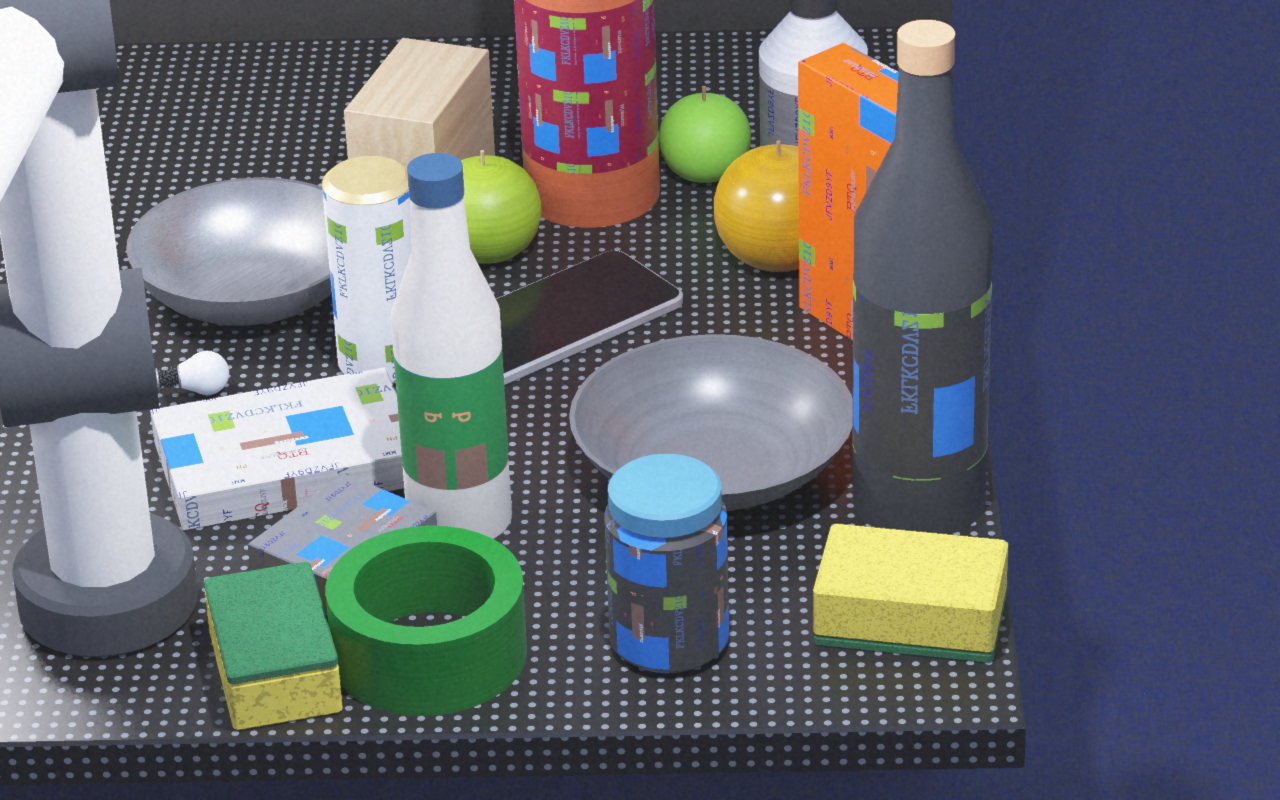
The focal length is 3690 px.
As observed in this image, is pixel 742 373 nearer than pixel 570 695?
No

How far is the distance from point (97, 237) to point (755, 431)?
0.456 meters

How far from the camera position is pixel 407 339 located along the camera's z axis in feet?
6.603

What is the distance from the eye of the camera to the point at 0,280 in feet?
7.656

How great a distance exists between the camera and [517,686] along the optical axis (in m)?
1.976

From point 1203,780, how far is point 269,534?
3.695ft

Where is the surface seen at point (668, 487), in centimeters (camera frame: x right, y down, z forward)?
(1.5, 4.6, 194.2)

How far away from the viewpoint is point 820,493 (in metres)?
2.115

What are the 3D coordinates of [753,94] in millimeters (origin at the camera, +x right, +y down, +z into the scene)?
(77, -207, 2503)

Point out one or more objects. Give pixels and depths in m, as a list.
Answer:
- bowl (717, 412): 2.175 m

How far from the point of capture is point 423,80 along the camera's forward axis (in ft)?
7.760

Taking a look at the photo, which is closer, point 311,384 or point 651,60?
point 311,384

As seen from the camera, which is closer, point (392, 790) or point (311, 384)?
point (311, 384)

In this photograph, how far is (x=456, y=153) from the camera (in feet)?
7.775

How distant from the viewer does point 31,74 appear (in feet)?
5.766

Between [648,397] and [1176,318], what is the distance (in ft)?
4.661

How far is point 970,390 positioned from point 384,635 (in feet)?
1.161

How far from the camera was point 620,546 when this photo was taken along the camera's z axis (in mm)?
1940
